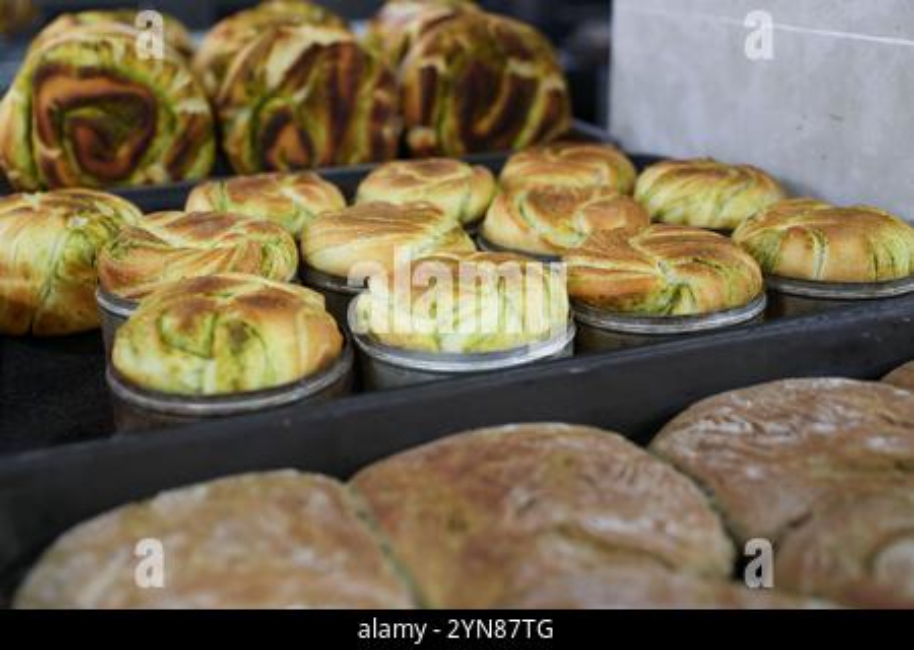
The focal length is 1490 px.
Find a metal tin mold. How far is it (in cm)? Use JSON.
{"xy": [220, 407], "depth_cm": 75.0}
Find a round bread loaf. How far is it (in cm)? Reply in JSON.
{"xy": [222, 553], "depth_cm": 63.7}
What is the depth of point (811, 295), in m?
0.906
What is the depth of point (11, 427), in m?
0.846
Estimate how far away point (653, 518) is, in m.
0.666
